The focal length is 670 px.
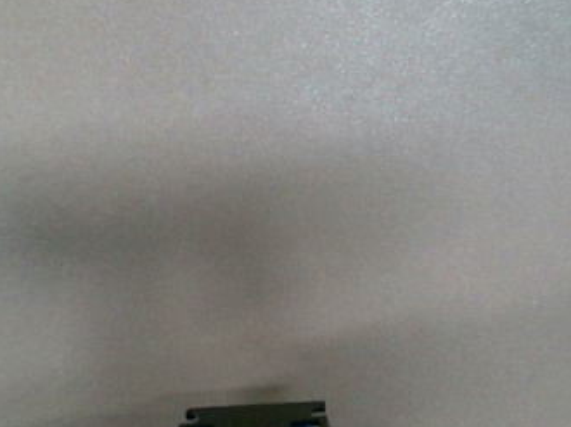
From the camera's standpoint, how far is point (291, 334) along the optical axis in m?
0.174

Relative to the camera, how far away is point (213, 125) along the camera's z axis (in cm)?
16.6

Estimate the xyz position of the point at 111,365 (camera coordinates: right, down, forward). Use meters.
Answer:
(-0.045, 0.040, 0.175)

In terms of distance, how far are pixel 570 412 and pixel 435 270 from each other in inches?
2.16

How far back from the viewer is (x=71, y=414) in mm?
177

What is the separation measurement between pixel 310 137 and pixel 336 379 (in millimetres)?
64

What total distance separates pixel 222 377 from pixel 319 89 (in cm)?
7.9

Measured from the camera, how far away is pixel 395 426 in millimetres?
178

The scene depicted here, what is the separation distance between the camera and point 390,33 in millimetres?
163

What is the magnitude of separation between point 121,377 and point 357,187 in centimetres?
7.9

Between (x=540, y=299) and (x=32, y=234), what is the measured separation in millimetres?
132

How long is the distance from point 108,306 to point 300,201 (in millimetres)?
56

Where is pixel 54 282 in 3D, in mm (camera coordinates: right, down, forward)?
(-59, 18, 172)

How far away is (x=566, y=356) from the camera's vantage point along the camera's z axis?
175 mm

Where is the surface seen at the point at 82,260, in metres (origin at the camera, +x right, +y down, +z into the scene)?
(-0.052, 0.012, 0.171)

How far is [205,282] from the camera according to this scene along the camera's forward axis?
0.172 m

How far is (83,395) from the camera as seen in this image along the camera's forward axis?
0.579 ft

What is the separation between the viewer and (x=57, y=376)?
0.577 ft
